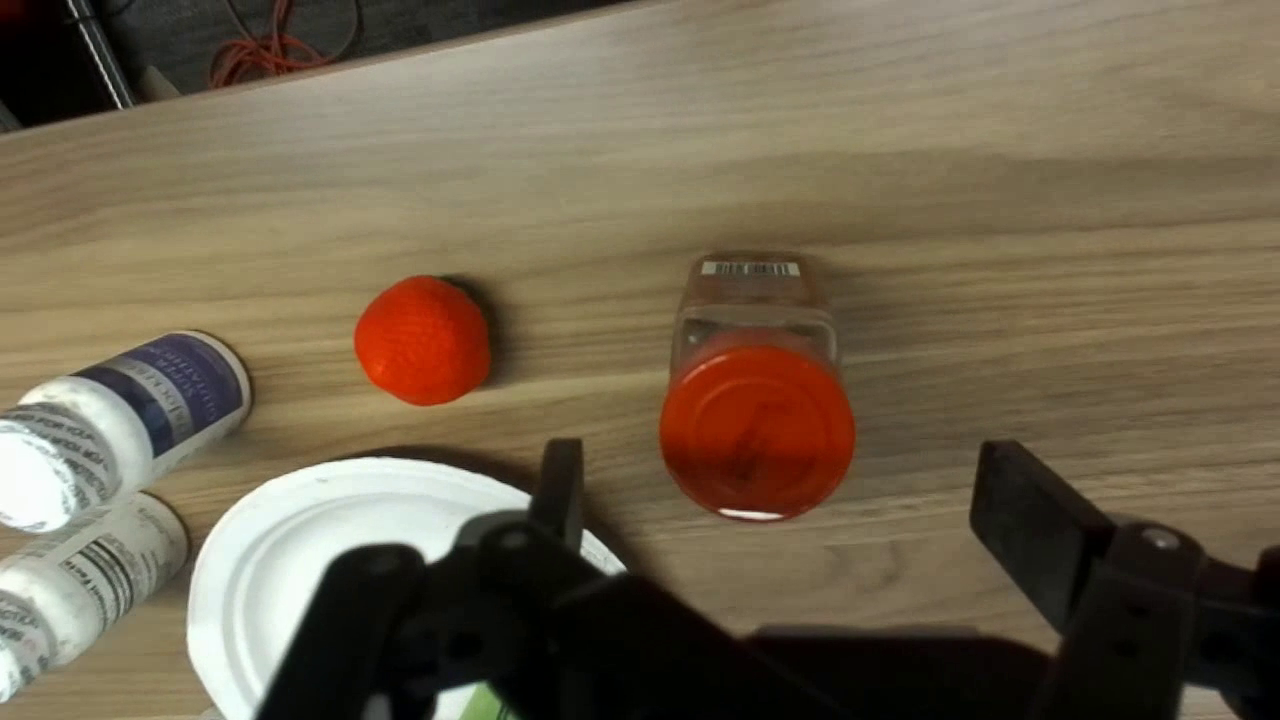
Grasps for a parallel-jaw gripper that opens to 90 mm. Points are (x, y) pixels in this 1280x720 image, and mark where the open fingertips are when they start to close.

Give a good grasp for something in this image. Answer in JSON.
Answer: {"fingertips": [[630, 388], [884, 393]]}

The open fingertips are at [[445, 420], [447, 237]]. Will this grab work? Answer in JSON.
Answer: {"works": true}

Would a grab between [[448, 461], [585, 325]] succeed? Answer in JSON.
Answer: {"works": false, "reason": "misses"}

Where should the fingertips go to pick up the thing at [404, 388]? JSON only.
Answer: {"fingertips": [[355, 264], [524, 396]]}

